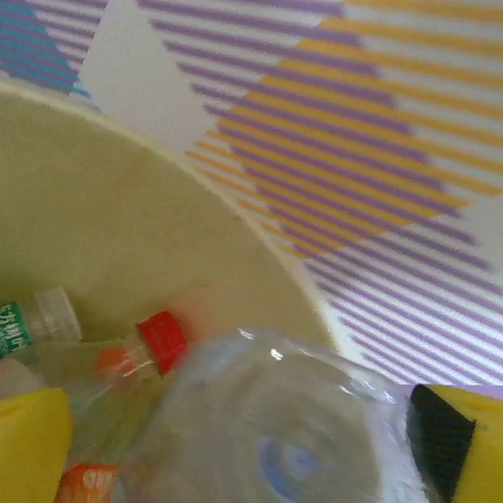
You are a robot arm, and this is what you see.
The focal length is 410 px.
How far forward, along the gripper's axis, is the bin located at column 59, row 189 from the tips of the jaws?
Roughly 8.3cm.
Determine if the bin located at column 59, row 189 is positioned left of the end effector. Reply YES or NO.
YES.
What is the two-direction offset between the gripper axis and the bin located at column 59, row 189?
Left 6.8cm, up 2.5cm.
